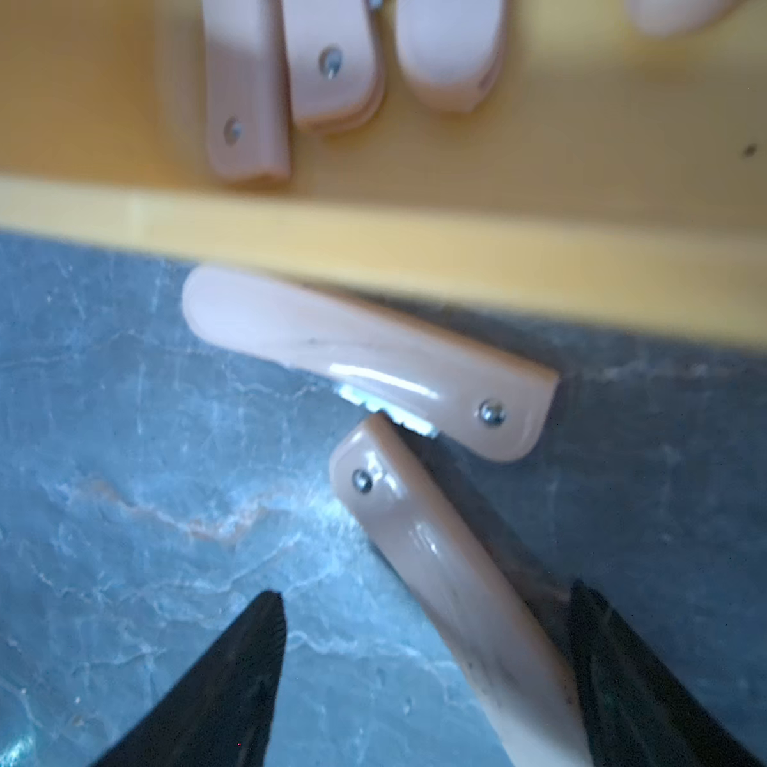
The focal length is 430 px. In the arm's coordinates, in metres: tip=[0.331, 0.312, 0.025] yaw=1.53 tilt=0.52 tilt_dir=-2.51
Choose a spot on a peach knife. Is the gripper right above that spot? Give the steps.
Peach knife: pixel (404, 518)
Going straight down, the gripper lands at: (434, 600)
Error right in the picture ≈ -0.008 m
Error up in the picture ≈ 0.018 m
Picture right, in the arm's axes = (cos(yaw), sin(yaw)) = (cos(1.53), sin(1.53)) = (0.041, 0.999)
Picture up, in the arm's axes = (-sin(yaw), cos(yaw)) = (-0.999, 0.041)
Move = error right × picture right + error up × picture up = -0.008 × (0.041, 0.999) + 0.018 × (-0.999, 0.041) = (-0.018, -0.007) m
Goal = tip + move = (0.331, 0.312) + (-0.018, -0.007) = (0.313, 0.305) m
Distance to move = √((-0.018)² + (-0.007)²) = 0.019 m
Lined up (within 0.02 m)? 0.019 < 0.02, so yes
